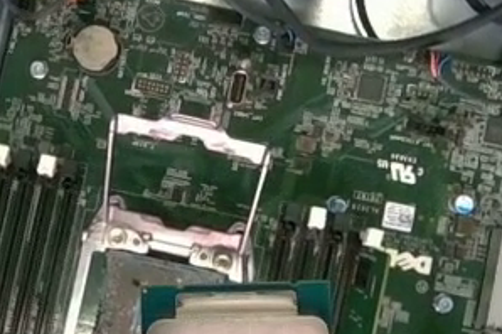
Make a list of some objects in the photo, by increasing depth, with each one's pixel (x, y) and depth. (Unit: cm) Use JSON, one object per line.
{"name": "black memory slot", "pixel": [346, 255], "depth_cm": 28.3}
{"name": "black memory slot", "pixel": [320, 252], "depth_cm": 28.5}
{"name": "black memory slot", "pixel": [288, 226], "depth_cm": 28.6}

